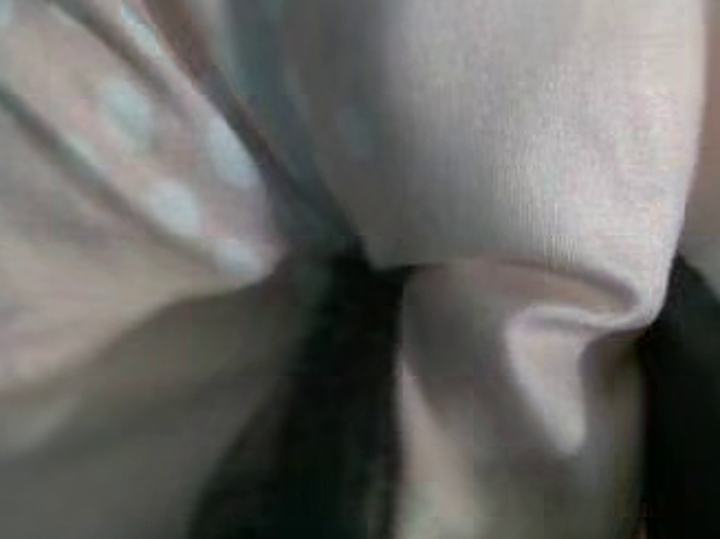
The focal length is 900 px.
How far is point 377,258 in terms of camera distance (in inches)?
3.58

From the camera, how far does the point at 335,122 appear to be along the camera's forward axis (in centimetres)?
8.4

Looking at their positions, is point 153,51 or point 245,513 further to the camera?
point 153,51

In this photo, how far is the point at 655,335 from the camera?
0.083 metres

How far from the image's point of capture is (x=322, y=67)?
8.2cm

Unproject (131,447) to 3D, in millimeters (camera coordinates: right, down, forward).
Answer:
(-23, 18, 96)

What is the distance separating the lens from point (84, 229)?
97 mm

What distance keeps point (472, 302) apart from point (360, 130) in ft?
0.061

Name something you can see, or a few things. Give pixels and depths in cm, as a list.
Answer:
- pillow fabric (500,335): 7.6 cm

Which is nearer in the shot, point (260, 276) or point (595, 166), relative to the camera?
point (595, 166)

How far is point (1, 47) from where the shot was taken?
92 millimetres

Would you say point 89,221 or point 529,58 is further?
point 89,221

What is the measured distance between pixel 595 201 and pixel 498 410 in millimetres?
20

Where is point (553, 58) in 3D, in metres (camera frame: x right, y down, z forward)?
(0.016, -0.017, 0.072)

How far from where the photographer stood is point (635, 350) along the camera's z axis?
84 mm

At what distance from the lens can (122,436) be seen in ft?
0.317

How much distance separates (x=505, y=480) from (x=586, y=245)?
0.87 inches

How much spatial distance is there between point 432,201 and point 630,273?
0.72 inches
